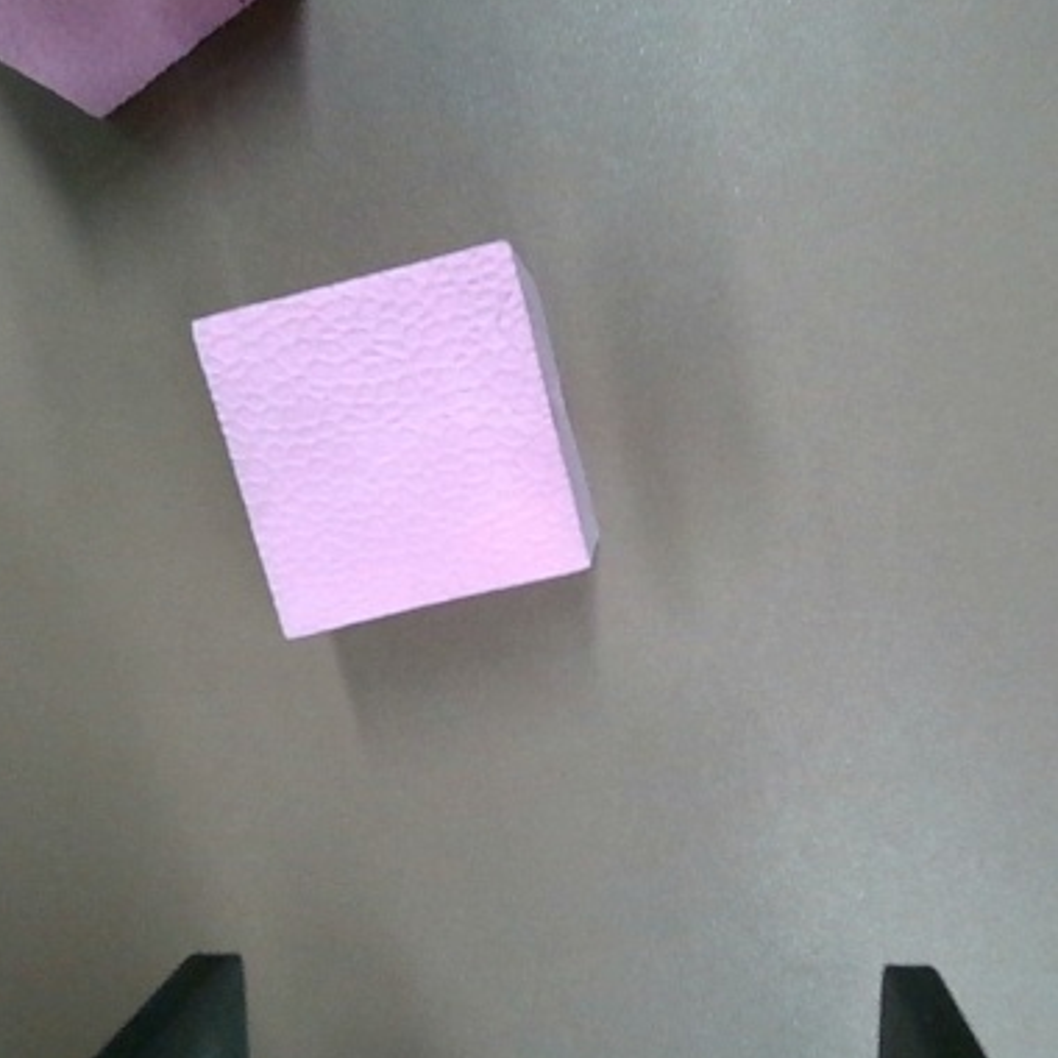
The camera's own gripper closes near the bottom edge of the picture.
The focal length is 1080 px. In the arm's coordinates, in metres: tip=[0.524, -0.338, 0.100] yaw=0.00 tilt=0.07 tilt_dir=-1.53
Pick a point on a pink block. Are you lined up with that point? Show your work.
Pink block: at (391, 413)
Where the gripper would land: (590, 794)
Error right in the picture ~ -0.031 m
Error up in the picture ~ 0.093 m
Picture right, in the arm's axes = (cos(yaw), sin(yaw)) = (cos(0.00), sin(0.00)) = (1.000, 0.000)
Picture up, in the arm's axes = (-sin(yaw), cos(yaw)) = (0.000, 1.000)
Move = error right * picture right + error up * picture up = -0.031 * (1.000, 0.000) + 0.093 * (0.000, 1.000) = (-0.031, 0.093) m
Goal = tip + move = (0.524, -0.338) + (-0.031, 0.093) = (0.493, -0.245) m
Length of the move = sqrt((-0.031)**2 + 0.093**2) = 0.098 m
Lined up (within 0.02 m)? 0.098 >= 0.02, so no
